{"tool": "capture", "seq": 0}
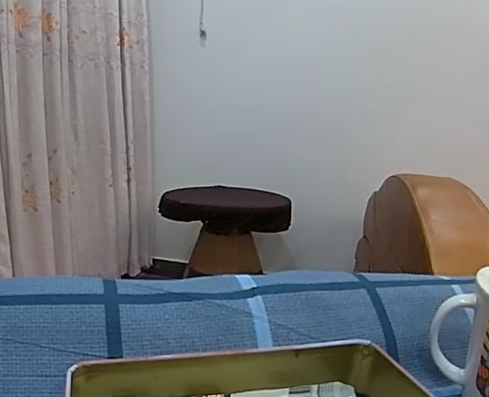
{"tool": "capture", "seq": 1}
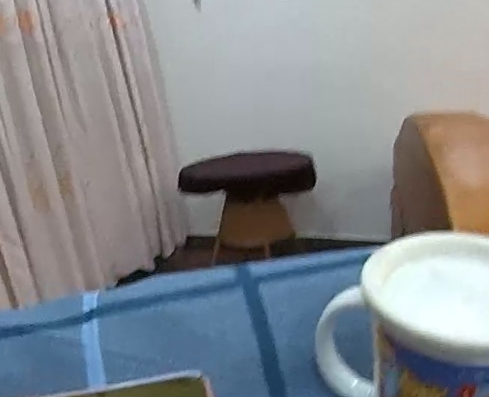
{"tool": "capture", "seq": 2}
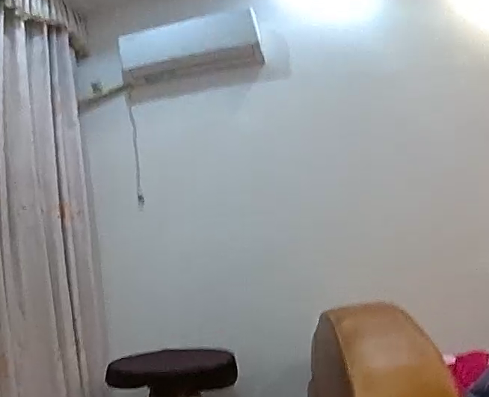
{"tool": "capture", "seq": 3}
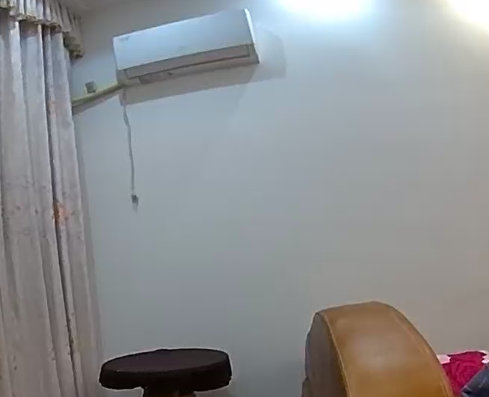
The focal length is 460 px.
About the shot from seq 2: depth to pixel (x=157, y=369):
1.89 meters.
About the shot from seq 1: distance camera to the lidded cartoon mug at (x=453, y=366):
0.16 meters.
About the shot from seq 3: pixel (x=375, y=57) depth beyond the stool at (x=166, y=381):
0.67 meters.
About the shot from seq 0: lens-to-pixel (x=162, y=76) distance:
2.57 meters.
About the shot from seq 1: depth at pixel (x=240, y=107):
2.49 meters.
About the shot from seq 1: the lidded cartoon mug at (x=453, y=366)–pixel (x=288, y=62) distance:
2.34 meters.
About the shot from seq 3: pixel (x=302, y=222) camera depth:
2.48 meters.
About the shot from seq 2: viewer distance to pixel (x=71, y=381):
2.07 meters.
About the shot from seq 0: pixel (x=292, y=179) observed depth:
2.56 meters.
